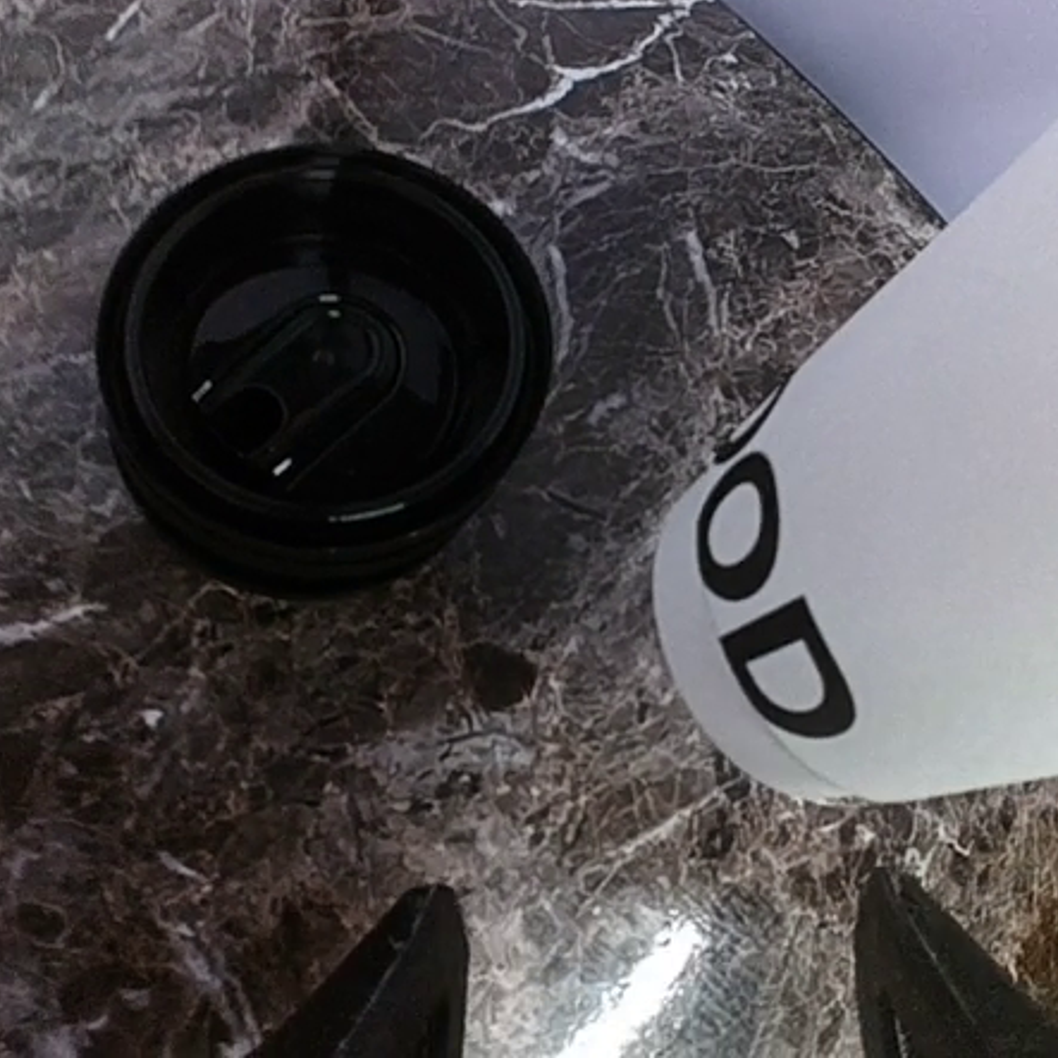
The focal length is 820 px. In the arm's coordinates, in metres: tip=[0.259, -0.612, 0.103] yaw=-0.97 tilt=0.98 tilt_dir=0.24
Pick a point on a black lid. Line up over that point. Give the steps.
Black lid: at (325, 335)
Going straight down, the gripper lands at: (476, 898)
Error right in the image ≈ -0.050 m
Error up in the image ≈ 0.107 m
Image right, in the arm's axes = (cos(yaw), sin(yaw)) = (cos(-0.97), sin(-0.97)) = (0.565, -0.825)
Image up, in the arm's axes = (-sin(yaw), cos(yaw)) = (0.825, 0.565)
Move = error right * image right + error up * image up = -0.050 * (0.565, -0.825) + 0.107 * (0.825, 0.565) = (0.060, 0.102) m
Target = tip + move = (0.259, -0.612) + (0.060, 0.102) = (0.319, -0.510) m
Distance to move = sqrt(0.060^2 + 0.102^2) = 0.118 m
Lined up to begin with (within 0.02 m)? 0.118 >= 0.02, so no
